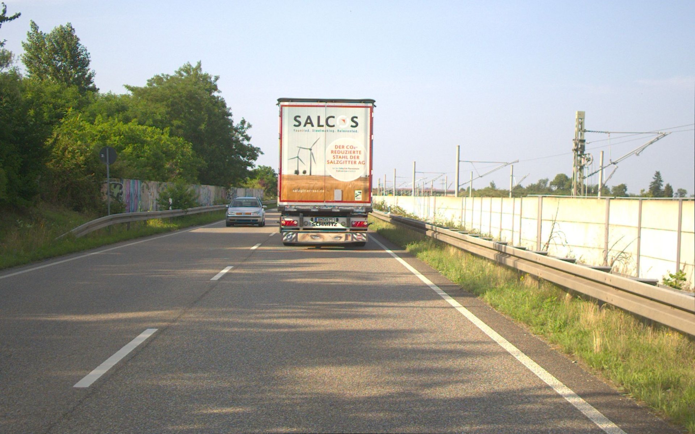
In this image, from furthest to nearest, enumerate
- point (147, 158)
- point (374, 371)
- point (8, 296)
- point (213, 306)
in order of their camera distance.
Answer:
point (147, 158)
point (8, 296)
point (213, 306)
point (374, 371)

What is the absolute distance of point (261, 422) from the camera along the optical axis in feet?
27.3

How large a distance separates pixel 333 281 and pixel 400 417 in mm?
12958

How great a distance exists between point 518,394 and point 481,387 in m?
0.37

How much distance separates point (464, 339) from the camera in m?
13.1

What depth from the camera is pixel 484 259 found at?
26.0m

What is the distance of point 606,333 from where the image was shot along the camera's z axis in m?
12.3

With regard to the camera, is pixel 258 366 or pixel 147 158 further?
pixel 147 158

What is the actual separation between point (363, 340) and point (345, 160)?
1964 cm

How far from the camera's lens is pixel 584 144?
5672 centimetres

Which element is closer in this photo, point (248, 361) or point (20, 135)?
point (248, 361)

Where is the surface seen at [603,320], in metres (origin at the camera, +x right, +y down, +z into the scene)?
(2.72, 1.13, 13.08)

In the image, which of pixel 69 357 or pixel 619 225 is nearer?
pixel 69 357

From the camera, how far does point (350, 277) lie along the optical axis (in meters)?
22.4

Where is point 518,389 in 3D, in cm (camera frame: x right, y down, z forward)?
(138, 139, 982)

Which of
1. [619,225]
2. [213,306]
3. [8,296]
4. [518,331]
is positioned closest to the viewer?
[518,331]

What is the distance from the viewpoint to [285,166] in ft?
106

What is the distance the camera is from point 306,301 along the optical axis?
57.5 feet

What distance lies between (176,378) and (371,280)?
11.8 m

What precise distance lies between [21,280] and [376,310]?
7.56m

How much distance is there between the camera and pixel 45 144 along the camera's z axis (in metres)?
43.9

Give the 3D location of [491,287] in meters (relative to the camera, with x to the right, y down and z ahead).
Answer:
(2.23, 1.13, 18.90)

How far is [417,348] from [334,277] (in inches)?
395
